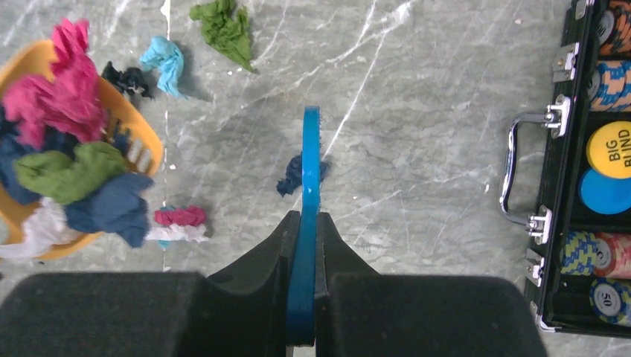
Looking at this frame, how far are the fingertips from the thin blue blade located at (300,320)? Distance from the claw tips to the thin blue blade located at (300,320) is estimated at 2.4 in.
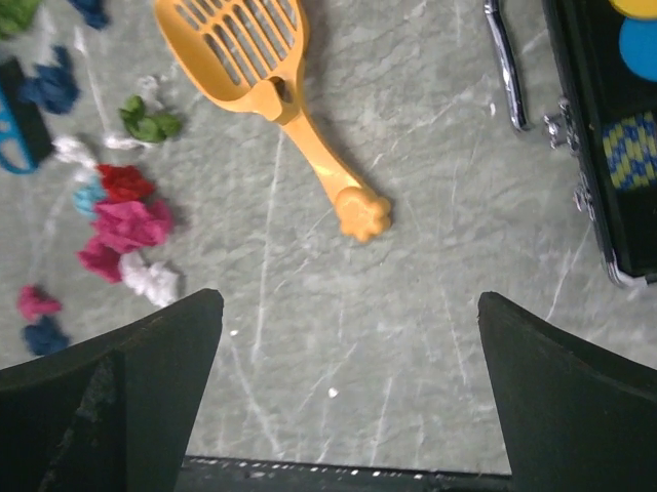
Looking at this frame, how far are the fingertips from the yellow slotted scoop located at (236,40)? Distance from the claw tips to the yellow slotted scoop located at (236,40) is estimated at 11.0 in.
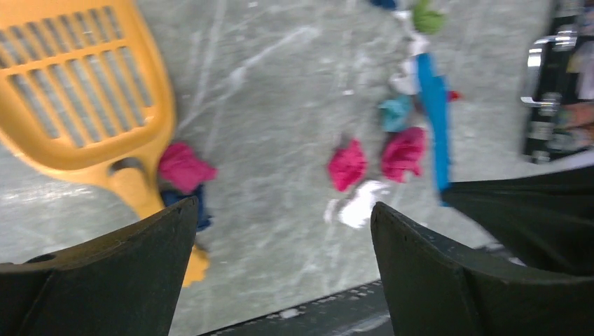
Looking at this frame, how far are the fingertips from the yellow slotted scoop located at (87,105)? Distance from the claw tips to the yellow slotted scoop located at (87,105) is estimated at 6.8 in.
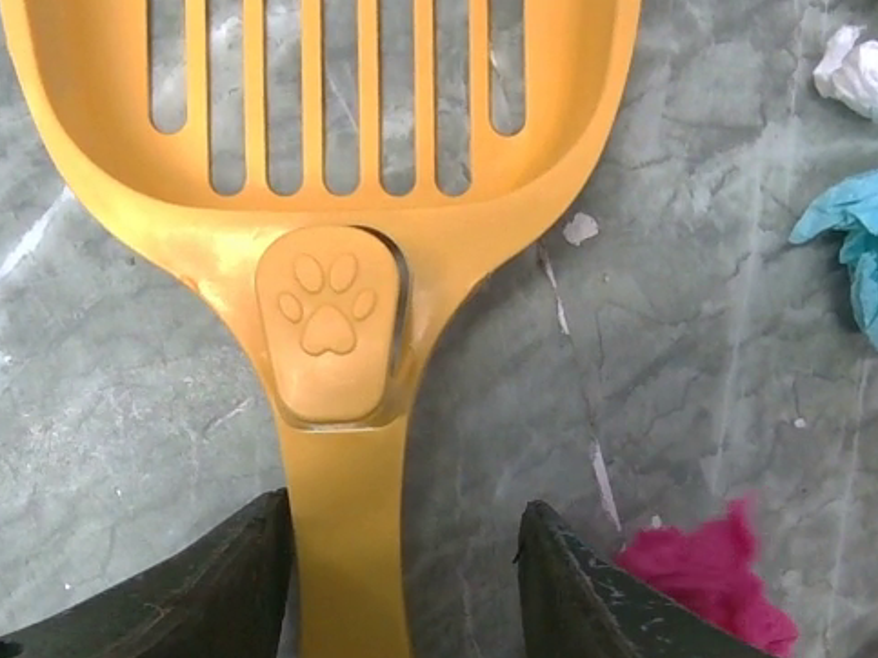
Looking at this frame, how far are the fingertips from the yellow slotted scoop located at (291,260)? Distance from the claw tips to the yellow slotted scoop located at (291,260) is estimated at 2.2 in.
